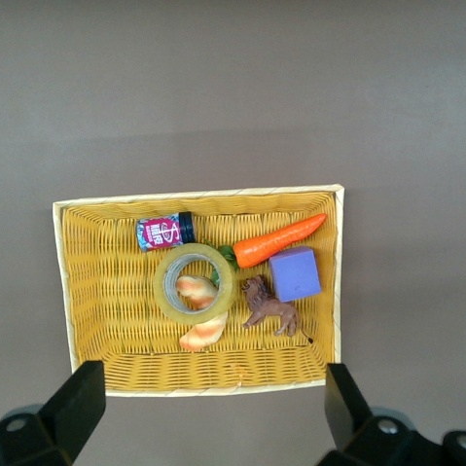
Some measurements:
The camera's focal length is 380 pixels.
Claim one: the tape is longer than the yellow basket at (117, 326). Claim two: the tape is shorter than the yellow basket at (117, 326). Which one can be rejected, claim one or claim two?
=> Claim one
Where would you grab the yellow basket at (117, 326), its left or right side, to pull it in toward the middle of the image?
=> Right
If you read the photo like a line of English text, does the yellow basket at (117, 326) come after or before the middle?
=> Before
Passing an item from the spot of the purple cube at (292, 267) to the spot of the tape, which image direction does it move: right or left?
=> Left
